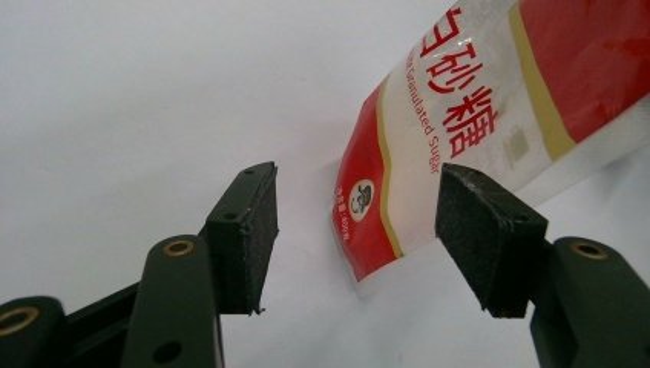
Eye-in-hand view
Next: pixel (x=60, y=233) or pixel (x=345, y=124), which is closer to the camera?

pixel (x=60, y=233)

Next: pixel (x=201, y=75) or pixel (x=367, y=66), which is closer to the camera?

pixel (x=201, y=75)

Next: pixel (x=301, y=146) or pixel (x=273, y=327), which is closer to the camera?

pixel (x=273, y=327)

